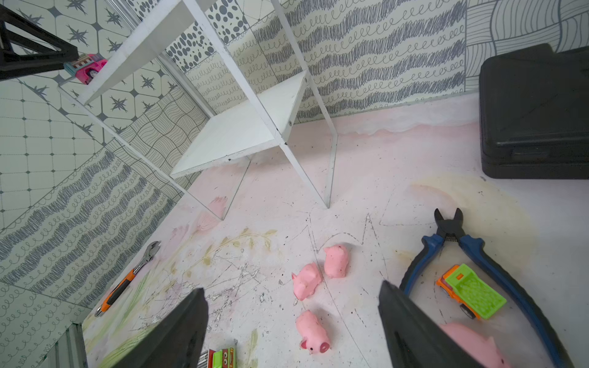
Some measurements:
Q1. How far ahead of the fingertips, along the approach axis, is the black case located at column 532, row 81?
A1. Around 221 mm forward.

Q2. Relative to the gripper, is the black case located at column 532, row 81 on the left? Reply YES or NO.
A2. NO

